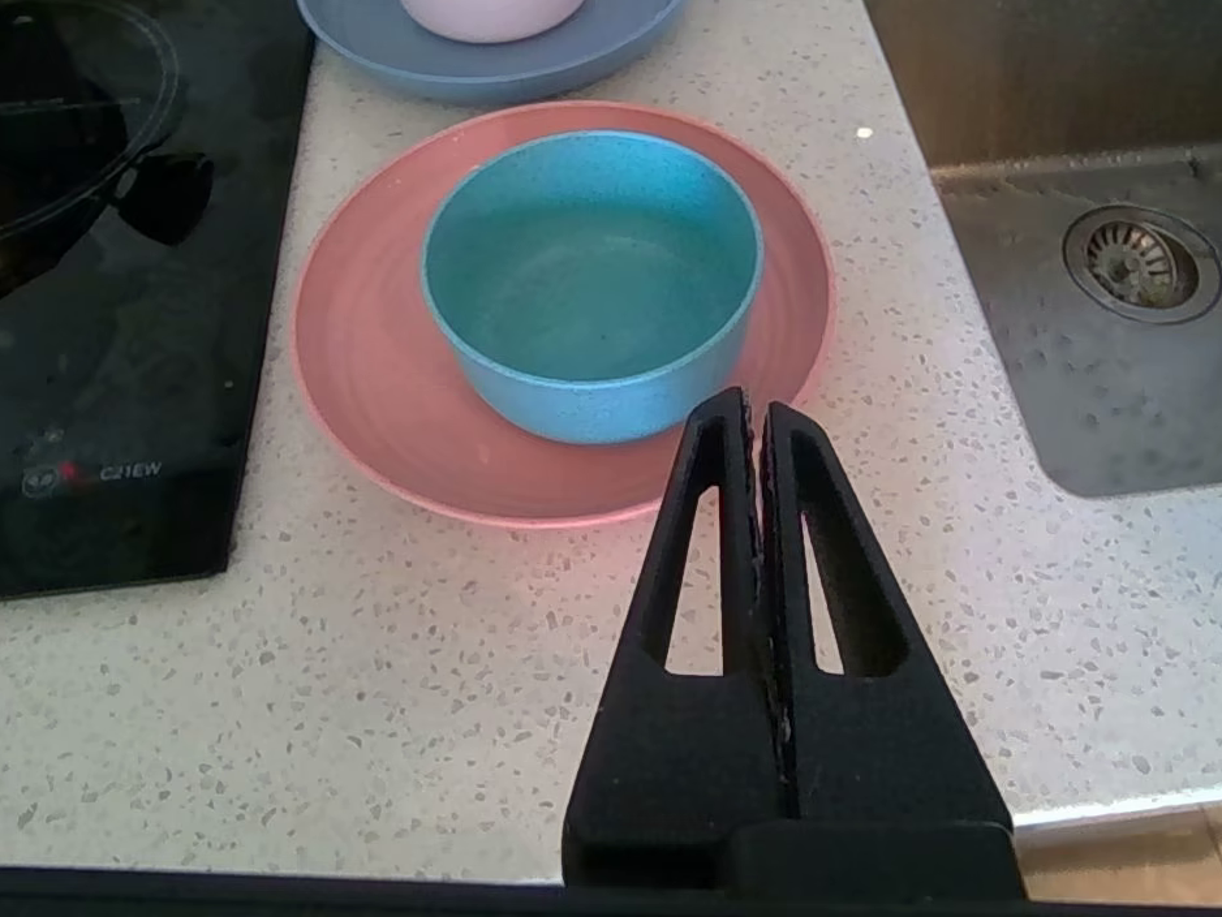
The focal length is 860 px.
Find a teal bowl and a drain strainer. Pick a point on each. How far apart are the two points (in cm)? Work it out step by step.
Teal bowl: pixel (589, 276), depth ≈ 31.4 cm
Drain strainer: pixel (1139, 257), depth ≈ 61.9 cm
Gap in the image plane ≈ 38.0 cm
Depth gap = 61.9 − 31.4 = 30.5 cm
Total distance = √(gap in the image plane² + depth gap²) = √(38.0² + 30.5²) = 48.7 cm
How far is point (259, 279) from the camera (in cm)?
34.4
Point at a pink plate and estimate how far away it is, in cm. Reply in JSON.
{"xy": [409, 423], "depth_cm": 27.9}
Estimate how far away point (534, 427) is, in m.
0.255
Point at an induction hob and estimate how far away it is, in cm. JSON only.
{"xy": [68, 117], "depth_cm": 39.8}
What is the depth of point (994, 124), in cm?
61.7
